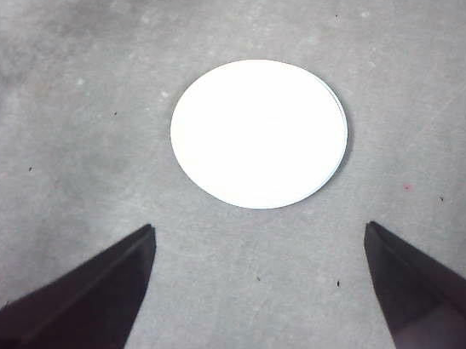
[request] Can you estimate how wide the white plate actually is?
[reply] 21.8cm.
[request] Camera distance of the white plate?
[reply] 48.6cm.
